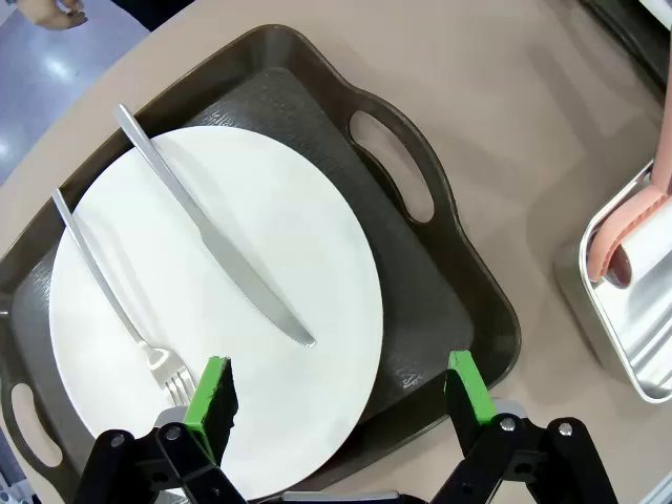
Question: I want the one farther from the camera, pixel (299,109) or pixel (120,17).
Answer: Pixel (120,17).

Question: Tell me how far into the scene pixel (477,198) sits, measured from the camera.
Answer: Around 23.8 centimetres.

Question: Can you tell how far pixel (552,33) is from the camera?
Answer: Around 24.5 centimetres.

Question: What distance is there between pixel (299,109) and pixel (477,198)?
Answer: Around 13.8 centimetres.

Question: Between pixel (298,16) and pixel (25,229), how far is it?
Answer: Around 29.2 centimetres.

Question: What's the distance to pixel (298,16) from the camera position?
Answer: Around 27.0 centimetres.

